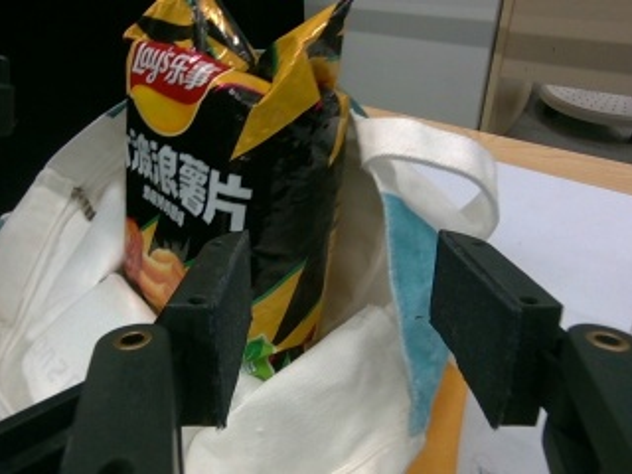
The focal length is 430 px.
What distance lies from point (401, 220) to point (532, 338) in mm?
110

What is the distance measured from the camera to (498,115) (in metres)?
1.505

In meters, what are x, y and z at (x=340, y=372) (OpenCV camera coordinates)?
(0.010, 0.056, 0.178)

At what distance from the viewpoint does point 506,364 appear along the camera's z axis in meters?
0.073

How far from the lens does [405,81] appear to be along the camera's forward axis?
1510mm

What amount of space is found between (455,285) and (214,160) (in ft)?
0.367

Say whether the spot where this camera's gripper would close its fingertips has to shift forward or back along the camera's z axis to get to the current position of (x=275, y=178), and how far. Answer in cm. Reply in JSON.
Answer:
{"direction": "forward", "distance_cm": 5.6}

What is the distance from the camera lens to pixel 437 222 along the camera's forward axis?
195 mm

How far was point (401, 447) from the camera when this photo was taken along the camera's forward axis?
0.173 metres

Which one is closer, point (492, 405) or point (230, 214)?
point (492, 405)

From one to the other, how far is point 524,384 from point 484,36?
4.746 ft

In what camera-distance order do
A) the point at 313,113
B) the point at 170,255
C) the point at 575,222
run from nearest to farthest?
the point at 313,113, the point at 170,255, the point at 575,222

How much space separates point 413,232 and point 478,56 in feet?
4.455

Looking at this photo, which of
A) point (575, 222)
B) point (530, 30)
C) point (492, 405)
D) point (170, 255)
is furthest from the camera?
point (530, 30)

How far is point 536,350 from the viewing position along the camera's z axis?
0.071 m

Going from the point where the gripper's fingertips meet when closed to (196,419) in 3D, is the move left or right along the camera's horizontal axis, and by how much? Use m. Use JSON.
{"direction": "left", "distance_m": 0.028}

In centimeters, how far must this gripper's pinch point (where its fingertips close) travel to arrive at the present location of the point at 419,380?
7.2

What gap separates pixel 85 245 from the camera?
27.0 cm

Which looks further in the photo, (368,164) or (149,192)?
(149,192)

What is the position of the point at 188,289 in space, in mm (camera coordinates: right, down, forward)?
(-23, 10, 78)

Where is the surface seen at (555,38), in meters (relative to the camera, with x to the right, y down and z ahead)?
(0.675, -0.559, 1.213)

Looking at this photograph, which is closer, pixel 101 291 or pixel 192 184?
pixel 192 184

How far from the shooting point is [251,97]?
6.25 inches

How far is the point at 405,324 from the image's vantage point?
0.159 m

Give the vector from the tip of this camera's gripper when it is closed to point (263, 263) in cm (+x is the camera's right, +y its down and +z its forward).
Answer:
(-2.9, 0.5, 6.9)

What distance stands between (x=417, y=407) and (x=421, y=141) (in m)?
0.107

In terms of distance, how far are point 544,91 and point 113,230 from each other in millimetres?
1919
